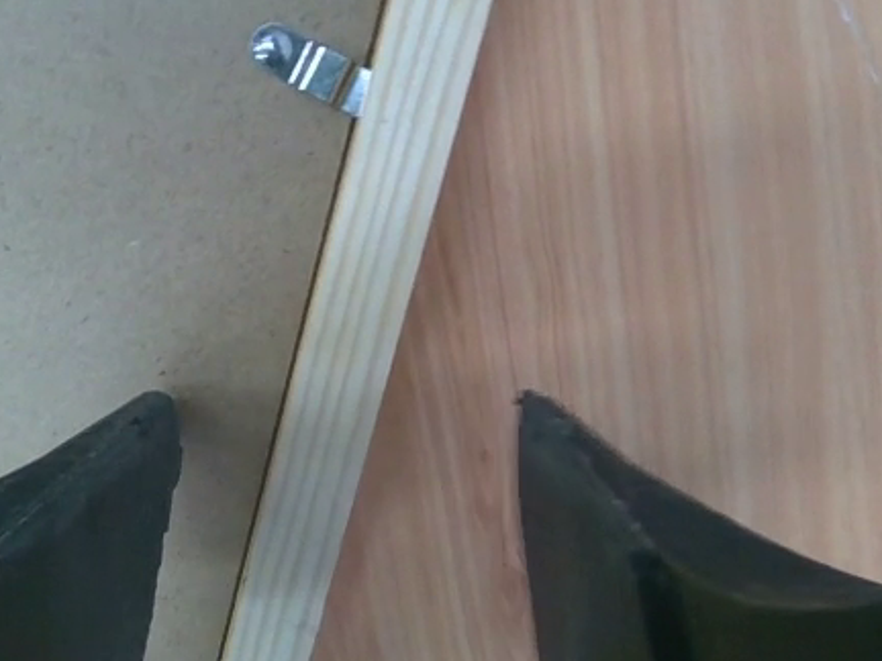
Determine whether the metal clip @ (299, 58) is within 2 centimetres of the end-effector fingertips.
no
